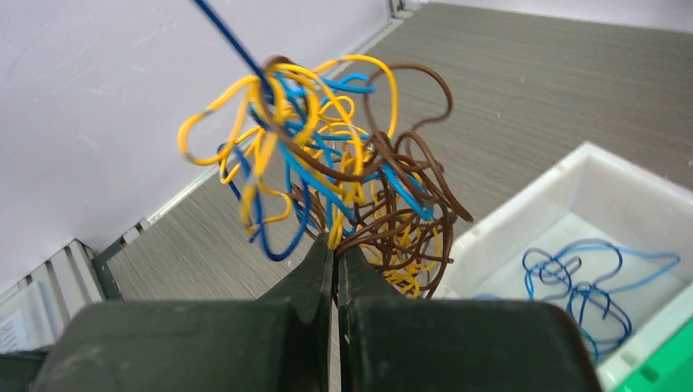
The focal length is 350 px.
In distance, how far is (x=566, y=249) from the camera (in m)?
0.310

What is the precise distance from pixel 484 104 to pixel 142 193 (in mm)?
526

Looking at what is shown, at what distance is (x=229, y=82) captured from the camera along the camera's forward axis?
578mm

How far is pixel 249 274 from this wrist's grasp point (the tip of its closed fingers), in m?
0.274

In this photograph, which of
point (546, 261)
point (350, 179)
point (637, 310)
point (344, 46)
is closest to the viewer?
point (350, 179)

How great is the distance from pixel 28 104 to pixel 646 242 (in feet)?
2.141

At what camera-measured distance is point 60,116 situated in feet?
1.461

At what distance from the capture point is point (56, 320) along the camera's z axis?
430mm

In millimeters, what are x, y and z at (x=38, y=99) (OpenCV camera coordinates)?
(-368, -123, 424)

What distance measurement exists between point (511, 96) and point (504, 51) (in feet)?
0.352

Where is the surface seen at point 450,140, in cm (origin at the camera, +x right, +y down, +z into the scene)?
(13.3, -7.4, 43.4)

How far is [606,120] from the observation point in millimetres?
388

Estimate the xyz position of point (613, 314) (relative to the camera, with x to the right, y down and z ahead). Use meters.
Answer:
(0.209, 0.088, 0.270)

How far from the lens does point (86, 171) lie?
49.3cm

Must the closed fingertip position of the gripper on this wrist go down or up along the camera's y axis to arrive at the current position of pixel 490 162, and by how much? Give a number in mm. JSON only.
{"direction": "up", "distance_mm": 61}

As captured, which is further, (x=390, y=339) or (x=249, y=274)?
(x=249, y=274)

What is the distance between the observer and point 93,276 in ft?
1.554

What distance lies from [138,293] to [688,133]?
0.623m

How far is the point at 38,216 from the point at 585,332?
64.1 centimetres

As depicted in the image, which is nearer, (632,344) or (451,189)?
(632,344)

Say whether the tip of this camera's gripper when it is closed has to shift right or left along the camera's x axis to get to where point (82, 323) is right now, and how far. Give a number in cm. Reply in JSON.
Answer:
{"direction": "left", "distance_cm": 2.2}

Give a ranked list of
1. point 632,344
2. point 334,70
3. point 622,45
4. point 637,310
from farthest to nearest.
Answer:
point 334,70
point 622,45
point 637,310
point 632,344

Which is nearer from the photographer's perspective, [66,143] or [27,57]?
[27,57]

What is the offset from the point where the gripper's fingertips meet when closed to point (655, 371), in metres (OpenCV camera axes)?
(0.168, 0.073, 0.036)

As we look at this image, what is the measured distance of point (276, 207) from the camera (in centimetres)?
44.7

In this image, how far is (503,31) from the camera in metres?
0.543

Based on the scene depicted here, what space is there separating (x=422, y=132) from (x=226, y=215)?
0.906 feet
